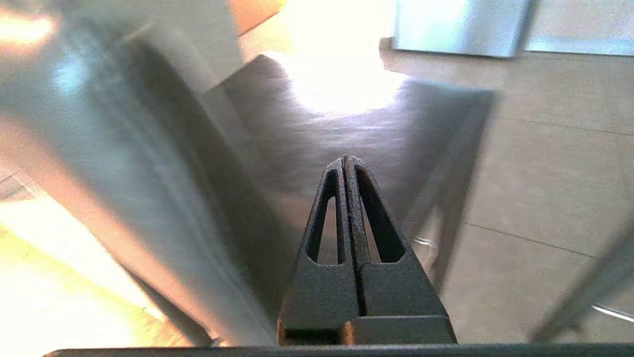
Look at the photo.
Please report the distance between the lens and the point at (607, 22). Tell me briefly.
From the viewpoint of this photo, the point at (607, 22) is 141.3 centimetres away.

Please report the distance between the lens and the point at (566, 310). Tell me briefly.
From the viewpoint of this photo, the point at (566, 310) is 56.1 centimetres away.

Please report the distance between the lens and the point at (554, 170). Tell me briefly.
From the viewpoint of this photo, the point at (554, 170) is 106.5 centimetres away.

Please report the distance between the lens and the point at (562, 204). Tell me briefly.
From the viewpoint of this photo, the point at (562, 204) is 96.3 centimetres away.

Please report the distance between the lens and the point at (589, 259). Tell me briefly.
From the viewpoint of this photo, the point at (589, 259) is 82.4 centimetres away.

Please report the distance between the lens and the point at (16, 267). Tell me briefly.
From the viewpoint of this photo, the point at (16, 267) is 104.1 centimetres away.

